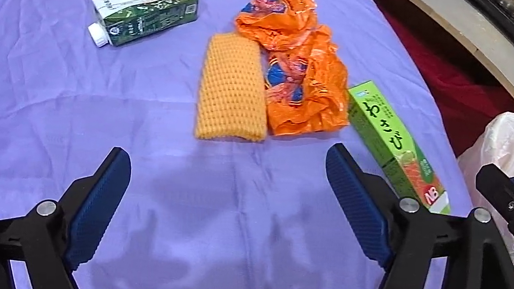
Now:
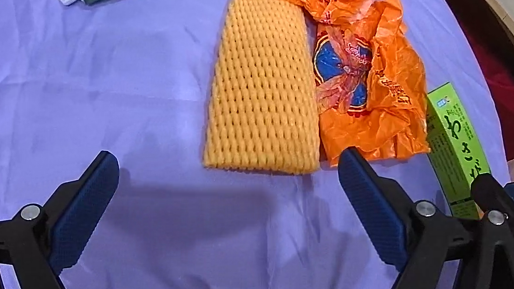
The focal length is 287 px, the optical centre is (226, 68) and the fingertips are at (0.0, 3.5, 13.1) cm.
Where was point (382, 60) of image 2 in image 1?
[314, 70]
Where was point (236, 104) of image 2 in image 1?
[213, 101]
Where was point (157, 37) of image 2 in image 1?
[163, 65]
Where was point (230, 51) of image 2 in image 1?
[209, 71]
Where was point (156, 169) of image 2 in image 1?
[165, 141]
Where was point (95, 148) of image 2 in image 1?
[127, 132]
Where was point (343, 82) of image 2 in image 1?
[286, 87]
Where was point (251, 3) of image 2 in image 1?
[223, 41]
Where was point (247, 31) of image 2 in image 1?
[219, 59]
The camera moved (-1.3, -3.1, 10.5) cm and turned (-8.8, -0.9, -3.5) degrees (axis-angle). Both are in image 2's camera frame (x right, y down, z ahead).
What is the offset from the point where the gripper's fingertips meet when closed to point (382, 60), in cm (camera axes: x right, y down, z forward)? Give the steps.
In image 1: (314, 70)
Lens distortion: too large to triangulate
Estimated depth ~ 18.6 cm
Right of the camera ~ 11.4 cm
Down from the camera ~ -0.6 cm
From the fingertips = (right, down, depth) - fingertips = (11.4, -0.6, 18.6) - (0.0, 3.5, 13.1) = (11.4, -4.1, 5.5) cm
Between the fingers? no
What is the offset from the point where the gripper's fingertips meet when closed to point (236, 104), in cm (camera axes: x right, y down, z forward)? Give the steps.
In image 1: (213, 101)
Lens distortion: small
Without the rotation = (213, 101) rotated by (8.8, 0.9, 3.5) degrees = (217, 56)
Shift in y = 56 - 104 = -48 px
Pixels from centre = 56 - 68 = -12 px
Depth = (focal length * move down - pixels from centre * move ahead) / shift = (287 * (-3.1) - (-12) * 10.5) / (-48) = (-889.7 - (-126)) / (-48) = -763.7 / (-48) = 15.9 cm
Right of the camera = (x - centre x) * depth / focal length = (236 - 226) * 15.9 / 287 = 0.6 cm
Down from the camera = (y - centre y) * depth / focal length = (104 - 68) * 15.9 / 287 = 2.0 cm
From the fingertips = (right, down, depth) - fingertips = (0.6, 2.0, 15.9) - (0.0, 3.5, 13.1) = (0.6, -1.5, 2.8) cm
Between the fingers? no
